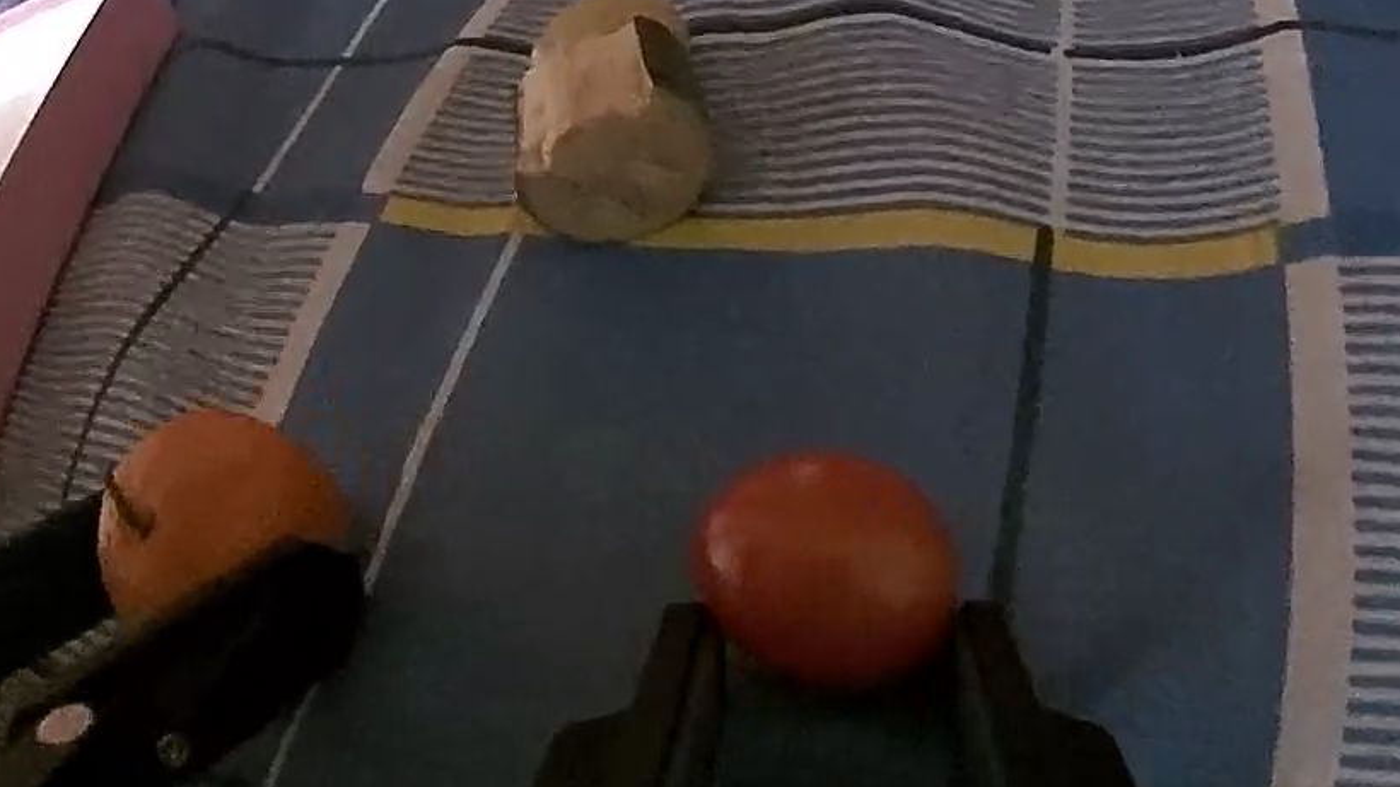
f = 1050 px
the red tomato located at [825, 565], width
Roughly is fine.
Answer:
roughly 3 centimetres
